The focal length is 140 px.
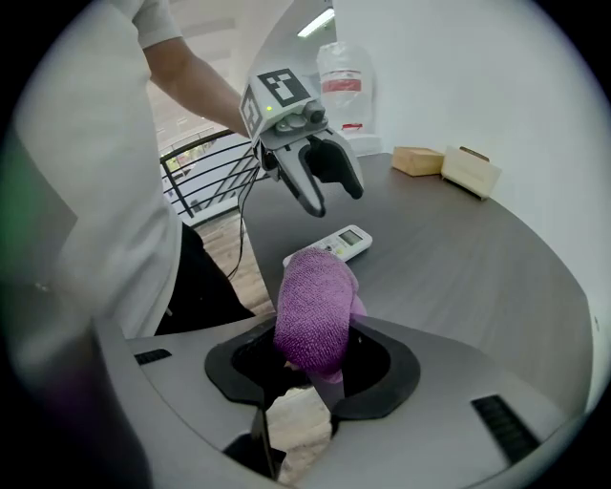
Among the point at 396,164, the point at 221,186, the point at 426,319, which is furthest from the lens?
the point at 221,186

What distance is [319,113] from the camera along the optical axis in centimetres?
14.4

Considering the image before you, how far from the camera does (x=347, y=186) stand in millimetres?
200

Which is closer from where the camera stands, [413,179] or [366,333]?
[366,333]

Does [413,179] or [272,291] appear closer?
[272,291]

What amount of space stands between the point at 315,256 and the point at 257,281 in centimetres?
117.6

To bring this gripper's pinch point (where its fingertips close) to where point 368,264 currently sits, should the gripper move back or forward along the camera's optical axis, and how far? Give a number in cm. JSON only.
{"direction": "forward", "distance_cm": 9.5}

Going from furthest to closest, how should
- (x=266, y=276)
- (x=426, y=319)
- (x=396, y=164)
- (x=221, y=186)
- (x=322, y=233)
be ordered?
(x=221, y=186) > (x=396, y=164) > (x=322, y=233) > (x=266, y=276) > (x=426, y=319)

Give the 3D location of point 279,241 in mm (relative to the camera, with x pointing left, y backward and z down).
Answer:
(57, -254, -3)

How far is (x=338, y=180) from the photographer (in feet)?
0.700

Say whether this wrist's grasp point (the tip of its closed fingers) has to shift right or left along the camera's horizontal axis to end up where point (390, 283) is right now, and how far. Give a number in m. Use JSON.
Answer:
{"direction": "right", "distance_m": 0.114}

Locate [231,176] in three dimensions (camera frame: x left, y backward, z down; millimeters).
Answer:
(1364, -2151, -1137)

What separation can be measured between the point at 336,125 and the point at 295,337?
2.785 feet

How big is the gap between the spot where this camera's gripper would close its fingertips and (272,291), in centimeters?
9.2

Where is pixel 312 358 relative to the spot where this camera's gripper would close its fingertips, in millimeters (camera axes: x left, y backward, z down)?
(-8, 47, 4)

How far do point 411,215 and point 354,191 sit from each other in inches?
6.80

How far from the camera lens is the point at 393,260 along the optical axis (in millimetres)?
200

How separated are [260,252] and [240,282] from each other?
109.1 centimetres

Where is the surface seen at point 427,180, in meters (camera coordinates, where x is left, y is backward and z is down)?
(-0.409, -0.402, -0.221)

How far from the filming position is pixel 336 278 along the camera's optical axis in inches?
3.59

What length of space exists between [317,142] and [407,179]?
1.296 feet

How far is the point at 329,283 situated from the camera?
86 millimetres

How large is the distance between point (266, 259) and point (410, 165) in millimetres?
544

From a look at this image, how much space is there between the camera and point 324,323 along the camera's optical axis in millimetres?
66

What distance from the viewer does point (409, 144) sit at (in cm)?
54.5

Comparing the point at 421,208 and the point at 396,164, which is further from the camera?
the point at 396,164

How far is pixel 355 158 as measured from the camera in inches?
7.50
